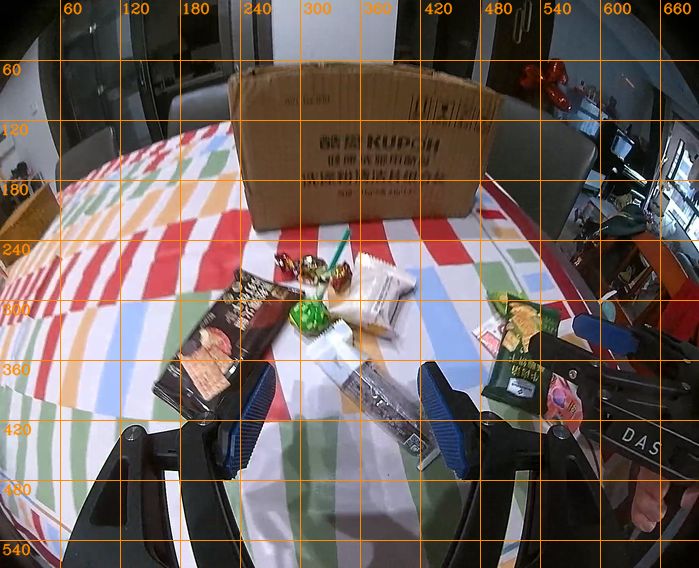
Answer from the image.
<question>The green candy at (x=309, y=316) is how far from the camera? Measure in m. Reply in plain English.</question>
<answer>Depth: 0.172 metres.</answer>
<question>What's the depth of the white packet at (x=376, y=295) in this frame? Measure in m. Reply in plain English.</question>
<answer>The camera is 0.178 metres from the white packet at (x=376, y=295).</answer>
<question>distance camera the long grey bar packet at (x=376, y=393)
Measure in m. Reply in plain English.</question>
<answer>Maybe 0.150 metres.</answer>
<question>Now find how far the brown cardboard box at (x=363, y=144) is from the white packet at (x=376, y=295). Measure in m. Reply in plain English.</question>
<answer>They're about 0.123 metres apart.</answer>
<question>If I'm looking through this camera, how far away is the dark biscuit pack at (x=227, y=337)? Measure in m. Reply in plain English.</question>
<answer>The depth is 0.167 metres.</answer>
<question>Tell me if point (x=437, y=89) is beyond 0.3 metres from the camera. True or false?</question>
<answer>false</answer>
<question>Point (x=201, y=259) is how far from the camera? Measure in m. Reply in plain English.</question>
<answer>About 0.231 metres.</answer>
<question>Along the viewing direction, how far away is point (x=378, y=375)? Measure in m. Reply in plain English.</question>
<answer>That's 0.158 metres.</answer>
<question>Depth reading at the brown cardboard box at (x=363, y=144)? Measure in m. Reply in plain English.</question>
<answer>Approximately 0.193 metres.</answer>
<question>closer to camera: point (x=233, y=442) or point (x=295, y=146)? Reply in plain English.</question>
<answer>It looks like point (x=233, y=442) is nearer.</answer>
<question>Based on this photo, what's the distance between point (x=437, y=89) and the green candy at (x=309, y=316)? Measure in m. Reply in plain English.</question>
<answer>Around 0.199 metres, point to point.</answer>
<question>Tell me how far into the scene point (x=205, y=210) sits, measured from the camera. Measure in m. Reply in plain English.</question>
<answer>Close to 0.282 metres.</answer>
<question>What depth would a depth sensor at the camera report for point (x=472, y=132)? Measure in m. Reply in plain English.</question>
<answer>Its depth is about 0.187 metres.</answer>
